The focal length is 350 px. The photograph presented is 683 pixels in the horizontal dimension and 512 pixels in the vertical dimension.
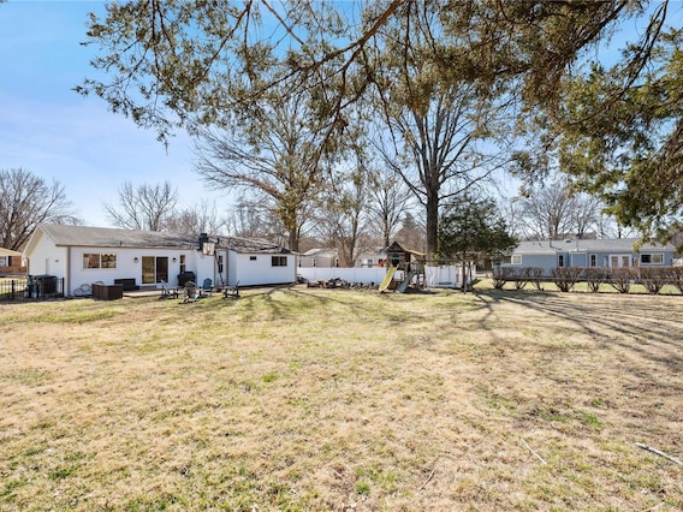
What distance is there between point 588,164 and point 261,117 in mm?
6124

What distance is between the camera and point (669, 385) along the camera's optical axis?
5.08 metres

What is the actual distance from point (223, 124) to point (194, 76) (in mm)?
930

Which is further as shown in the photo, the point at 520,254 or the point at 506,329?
the point at 520,254

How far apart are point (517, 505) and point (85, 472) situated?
11.4ft

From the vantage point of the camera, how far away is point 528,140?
686cm

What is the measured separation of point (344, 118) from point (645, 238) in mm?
6325

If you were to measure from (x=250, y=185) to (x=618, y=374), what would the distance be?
20.3m

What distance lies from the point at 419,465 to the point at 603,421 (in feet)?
7.91

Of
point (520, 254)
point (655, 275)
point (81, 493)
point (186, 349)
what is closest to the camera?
point (81, 493)

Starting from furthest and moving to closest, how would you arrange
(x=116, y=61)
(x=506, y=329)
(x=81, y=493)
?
(x=506, y=329) > (x=116, y=61) > (x=81, y=493)

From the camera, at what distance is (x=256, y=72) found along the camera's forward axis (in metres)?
5.88

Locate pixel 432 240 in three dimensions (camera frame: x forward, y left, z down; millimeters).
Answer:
(21681, -5622, -924)

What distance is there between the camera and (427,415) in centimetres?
408

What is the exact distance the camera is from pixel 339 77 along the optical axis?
6.27 m

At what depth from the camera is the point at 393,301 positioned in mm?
15562

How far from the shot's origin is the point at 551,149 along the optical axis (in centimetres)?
666

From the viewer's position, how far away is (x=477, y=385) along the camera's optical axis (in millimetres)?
5084

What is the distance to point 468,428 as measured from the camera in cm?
375

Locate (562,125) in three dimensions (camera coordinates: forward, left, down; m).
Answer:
(6.01, -3.79, -2.24)

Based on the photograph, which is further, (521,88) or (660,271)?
(660,271)

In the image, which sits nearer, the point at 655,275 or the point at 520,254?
the point at 655,275

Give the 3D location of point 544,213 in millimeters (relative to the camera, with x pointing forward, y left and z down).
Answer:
(44607, -25869, -5436)
